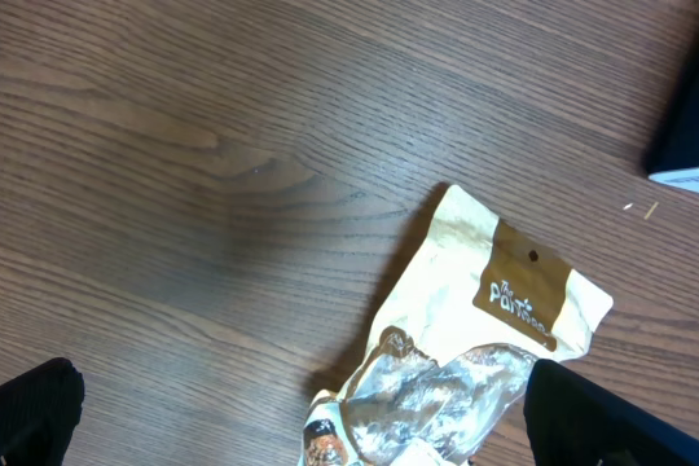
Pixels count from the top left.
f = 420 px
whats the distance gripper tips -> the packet Around 21.1 cm
